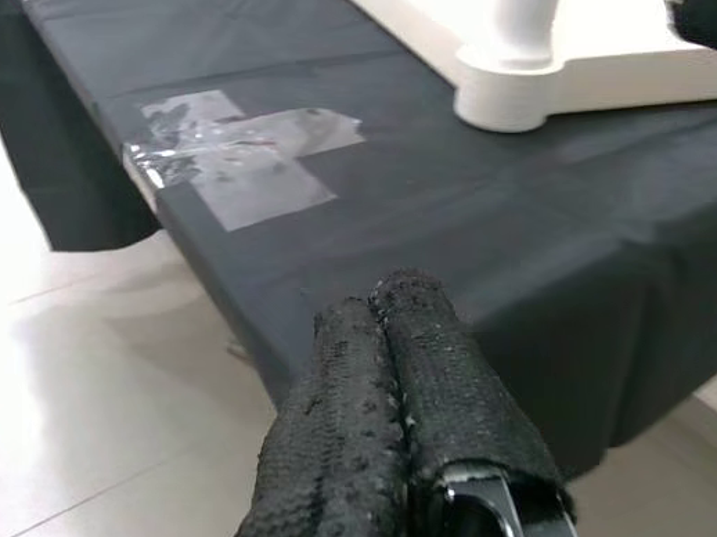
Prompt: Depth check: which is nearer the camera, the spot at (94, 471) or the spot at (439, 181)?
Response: the spot at (439, 181)

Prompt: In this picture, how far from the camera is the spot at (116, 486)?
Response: 887 mm

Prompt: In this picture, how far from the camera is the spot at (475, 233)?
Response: 272 mm

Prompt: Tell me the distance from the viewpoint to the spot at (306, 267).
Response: 250 mm

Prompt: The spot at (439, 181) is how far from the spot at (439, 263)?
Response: 71 mm

